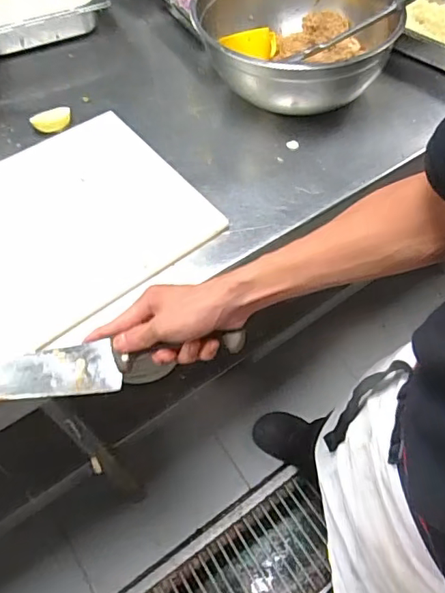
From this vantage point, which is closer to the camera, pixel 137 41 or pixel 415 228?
pixel 415 228

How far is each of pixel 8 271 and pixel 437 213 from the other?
53.7cm

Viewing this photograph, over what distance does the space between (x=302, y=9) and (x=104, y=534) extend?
1289 mm

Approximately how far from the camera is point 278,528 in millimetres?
1553

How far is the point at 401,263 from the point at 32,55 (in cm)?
85.4

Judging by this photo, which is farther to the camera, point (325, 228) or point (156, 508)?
point (156, 508)

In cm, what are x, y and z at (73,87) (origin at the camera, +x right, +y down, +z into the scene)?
(-27.4, -39.7, 99.8)

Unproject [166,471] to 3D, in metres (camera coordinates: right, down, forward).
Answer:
(-0.133, 0.442, 1.408)

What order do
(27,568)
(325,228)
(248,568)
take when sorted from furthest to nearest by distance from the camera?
(248,568), (27,568), (325,228)

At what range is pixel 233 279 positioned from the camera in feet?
1.710

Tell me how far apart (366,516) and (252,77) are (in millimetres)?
596

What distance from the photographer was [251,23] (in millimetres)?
911

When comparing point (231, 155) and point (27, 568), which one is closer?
point (231, 155)

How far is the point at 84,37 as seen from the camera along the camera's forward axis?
3.351 ft

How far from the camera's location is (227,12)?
0.871 metres

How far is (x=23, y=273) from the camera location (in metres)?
0.707

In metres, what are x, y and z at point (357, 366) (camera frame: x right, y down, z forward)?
(0.390, 0.197, 1.447)

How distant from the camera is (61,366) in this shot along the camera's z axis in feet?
1.941

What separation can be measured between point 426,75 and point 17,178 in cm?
72.2

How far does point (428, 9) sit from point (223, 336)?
32.12 inches

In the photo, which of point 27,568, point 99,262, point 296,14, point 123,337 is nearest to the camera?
point 123,337

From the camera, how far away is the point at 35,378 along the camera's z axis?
1.955ft

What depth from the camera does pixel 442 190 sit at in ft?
1.216
